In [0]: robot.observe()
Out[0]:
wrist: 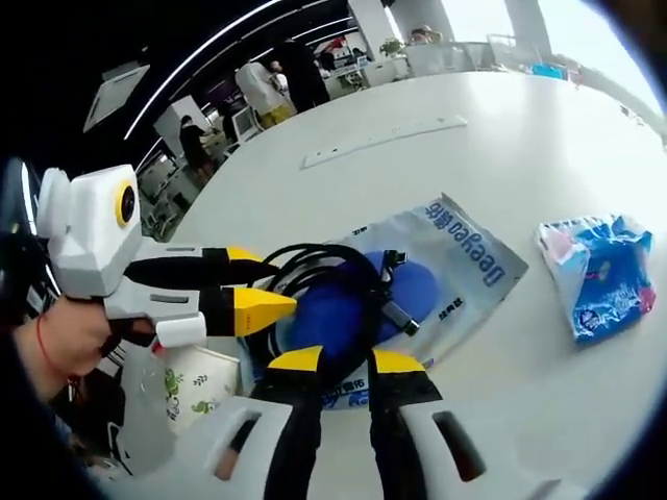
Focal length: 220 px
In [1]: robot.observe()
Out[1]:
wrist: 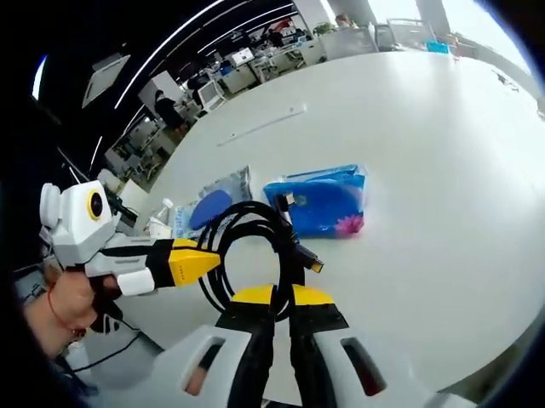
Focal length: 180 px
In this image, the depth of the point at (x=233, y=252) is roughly 0.259 m.
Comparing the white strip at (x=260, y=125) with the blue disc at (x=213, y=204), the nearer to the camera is the blue disc.
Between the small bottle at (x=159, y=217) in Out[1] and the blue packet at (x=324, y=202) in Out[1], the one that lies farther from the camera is the small bottle.
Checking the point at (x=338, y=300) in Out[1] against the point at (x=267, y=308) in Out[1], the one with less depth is the point at (x=267, y=308) in Out[1].
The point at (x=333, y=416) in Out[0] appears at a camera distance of 0.115 m.
